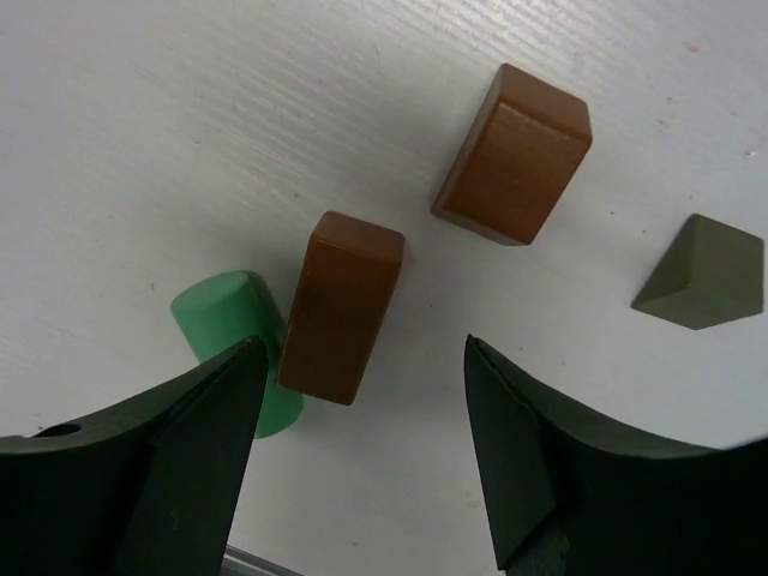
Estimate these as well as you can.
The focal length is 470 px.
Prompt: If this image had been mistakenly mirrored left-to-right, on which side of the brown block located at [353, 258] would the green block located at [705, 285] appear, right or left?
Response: left

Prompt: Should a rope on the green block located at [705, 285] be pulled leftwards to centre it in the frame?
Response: yes

